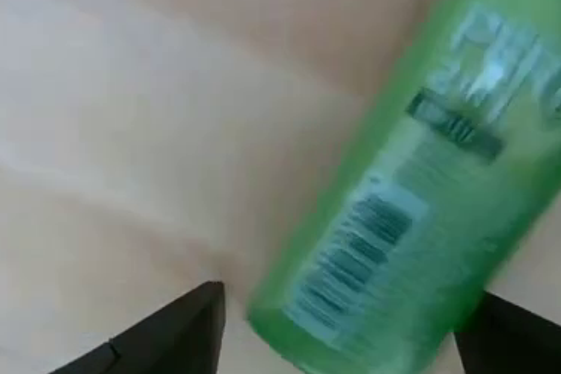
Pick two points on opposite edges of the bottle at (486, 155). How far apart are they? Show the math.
Actual size ≈ 3.3 cm
Edge pixels: (389, 83), (549, 202)
Apparent size = √((549 − 389)² + (202 − 83)²) = 199 px
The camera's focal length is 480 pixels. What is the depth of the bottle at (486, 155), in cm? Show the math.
Depth = focal length × actual size / apparent size = 480 × 3.3 / 199 = 8.0 cm
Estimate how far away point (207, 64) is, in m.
0.096
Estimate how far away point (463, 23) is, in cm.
7.3
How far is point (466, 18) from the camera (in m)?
0.073
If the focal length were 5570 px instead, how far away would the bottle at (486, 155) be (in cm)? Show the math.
Depth = focal length × actual size / apparent size = 5570 × 3.3 / 199 = 92.4 cm
